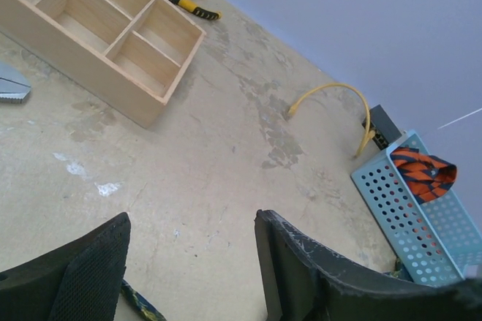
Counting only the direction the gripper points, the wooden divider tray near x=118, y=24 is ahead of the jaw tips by 28.4 cm.
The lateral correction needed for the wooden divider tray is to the left.
